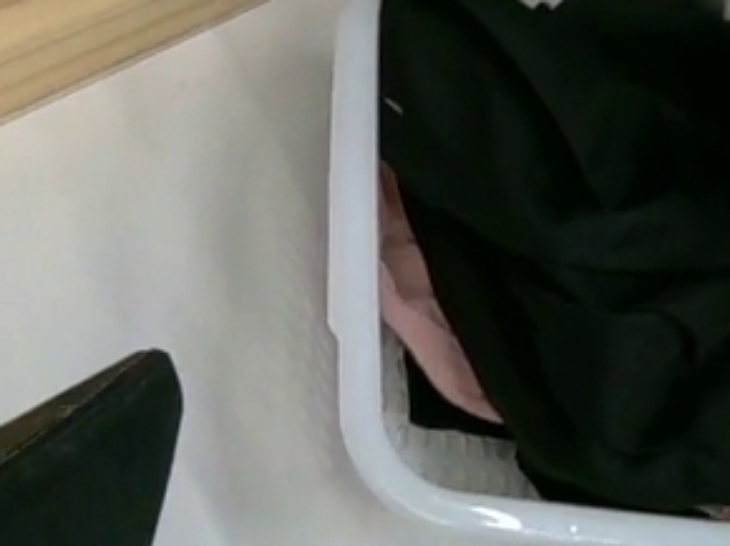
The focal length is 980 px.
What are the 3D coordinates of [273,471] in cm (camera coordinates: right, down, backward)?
(-3.6, 7.9, -40.0)

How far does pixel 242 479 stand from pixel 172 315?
75 mm

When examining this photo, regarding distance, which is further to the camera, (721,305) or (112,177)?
(112,177)

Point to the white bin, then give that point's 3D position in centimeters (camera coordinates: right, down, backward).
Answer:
(348, 255), at (-0.5, -0.6, -34.7)

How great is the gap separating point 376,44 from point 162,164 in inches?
4.57

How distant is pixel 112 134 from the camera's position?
45.0cm

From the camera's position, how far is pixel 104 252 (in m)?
0.42

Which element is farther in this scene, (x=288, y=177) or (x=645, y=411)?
(x=288, y=177)

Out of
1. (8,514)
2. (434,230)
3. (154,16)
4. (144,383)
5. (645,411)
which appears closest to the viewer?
(8,514)

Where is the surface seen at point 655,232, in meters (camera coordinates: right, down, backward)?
(0.110, -0.015, -0.360)

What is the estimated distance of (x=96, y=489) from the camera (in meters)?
0.12

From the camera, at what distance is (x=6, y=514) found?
0.327 ft

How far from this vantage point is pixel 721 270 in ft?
1.19

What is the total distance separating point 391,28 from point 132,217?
13.7 centimetres

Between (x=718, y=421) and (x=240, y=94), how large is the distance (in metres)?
0.27

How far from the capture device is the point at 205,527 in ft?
1.25

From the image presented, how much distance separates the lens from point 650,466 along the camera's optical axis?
1.173 ft

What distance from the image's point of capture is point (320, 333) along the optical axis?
17.23 inches
